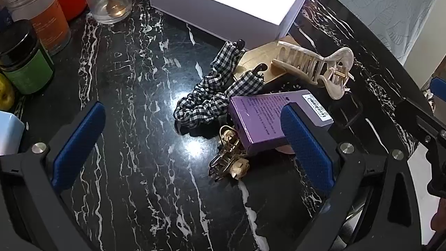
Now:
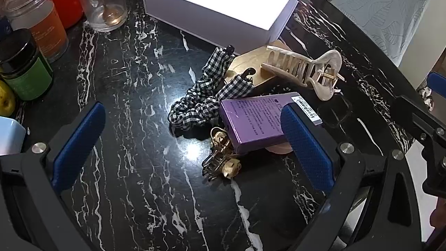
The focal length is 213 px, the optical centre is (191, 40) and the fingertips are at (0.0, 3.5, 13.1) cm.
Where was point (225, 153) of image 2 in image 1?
[234, 153]
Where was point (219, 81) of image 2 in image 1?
[228, 77]
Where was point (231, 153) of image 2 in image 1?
[240, 153]
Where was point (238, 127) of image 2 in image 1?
[248, 126]
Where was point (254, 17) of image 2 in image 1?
[264, 12]
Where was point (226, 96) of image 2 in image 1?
[237, 93]
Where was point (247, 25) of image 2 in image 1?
[257, 19]
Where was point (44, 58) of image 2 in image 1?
[45, 51]
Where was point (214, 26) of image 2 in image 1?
[222, 20]
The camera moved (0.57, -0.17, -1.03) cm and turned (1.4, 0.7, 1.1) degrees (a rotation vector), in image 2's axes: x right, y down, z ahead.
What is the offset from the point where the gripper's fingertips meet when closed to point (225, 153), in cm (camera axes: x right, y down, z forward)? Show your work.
Match in image 1: (234, 153)
Lens distortion: too large to triangulate
Depth ≈ 16.4 cm
Right of the camera ≈ 3.0 cm
Down from the camera ≈ 9.7 cm
Offset = (right, down, depth) − fingertips = (3.0, 9.7, 16.4) − (0.0, 3.5, 13.1) = (3.0, 6.2, 3.3) cm
Is that point where the fingertips would close? no
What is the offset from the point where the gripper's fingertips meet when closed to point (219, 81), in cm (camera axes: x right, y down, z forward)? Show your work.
Match in image 1: (228, 77)
Lens distortion: small
Without the rotation = (228, 77) rotated by (-1.4, -0.7, -1.1) degrees = (226, 82)
Shift in x = 226 − 219 = 7 px, too small to triangulate
Depth ≈ 21.3 cm
Right of the camera = (x − centre x) × depth ÷ focal length = (219 − 191) × 21.3 ÷ 213 = 2.8 cm
Down from the camera = (y − centre y) × depth ÷ focal length = (81 − 40) × 21.3 ÷ 213 = 4.1 cm
Offset = (right, down, depth) − fingertips = (2.8, 4.1, 21.3) − (0.0, 3.5, 13.1) = (2.8, 0.6, 8.2) cm
Is that point where the fingertips would close? no
